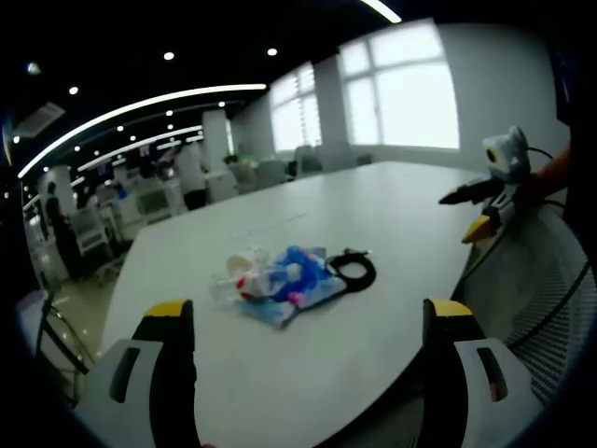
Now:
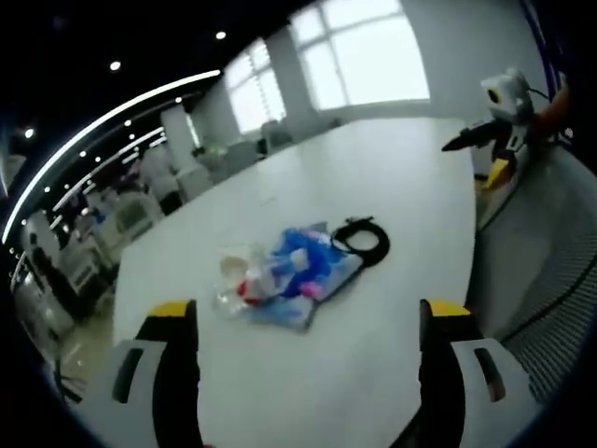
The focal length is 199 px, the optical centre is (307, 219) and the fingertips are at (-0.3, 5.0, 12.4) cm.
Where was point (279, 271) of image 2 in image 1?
[274, 277]
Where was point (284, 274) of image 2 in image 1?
[277, 280]
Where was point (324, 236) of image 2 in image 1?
[320, 260]
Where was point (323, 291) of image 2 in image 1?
[305, 301]
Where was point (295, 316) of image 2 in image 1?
[278, 316]
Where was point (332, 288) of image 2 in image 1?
[314, 301]
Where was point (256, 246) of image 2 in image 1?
[261, 253]
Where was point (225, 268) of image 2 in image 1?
[230, 265]
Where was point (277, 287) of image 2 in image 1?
[270, 290]
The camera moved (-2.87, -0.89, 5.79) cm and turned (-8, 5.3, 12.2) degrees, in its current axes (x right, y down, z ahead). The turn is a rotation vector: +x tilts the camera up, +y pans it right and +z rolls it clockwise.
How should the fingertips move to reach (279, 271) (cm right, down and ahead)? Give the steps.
Match in image 1: (274, 277)
Lens distortion: too large to triangulate
Depth ≈ 28.5 cm
Right of the camera ≈ -4.1 cm
Down from the camera ≈ 7.8 cm
Offset = (right, down, depth) − fingertips = (-4.1, 7.8, 28.5) − (-0.3, 5.0, 12.4) = (-3.8, 2.8, 16.1) cm
Would the fingertips close on that exact spot? no
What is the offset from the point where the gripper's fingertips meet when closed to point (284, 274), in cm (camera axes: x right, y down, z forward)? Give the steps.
Match in image 1: (277, 280)
Lens distortion: too large to triangulate
Depth ≈ 28.5 cm
Right of the camera ≈ -3.4 cm
Down from the camera ≈ 8.3 cm
Offset = (right, down, depth) − fingertips = (-3.4, 8.3, 28.5) − (-0.3, 5.0, 12.4) = (-3.1, 3.3, 16.1) cm
Would the fingertips close on that exact spot? no
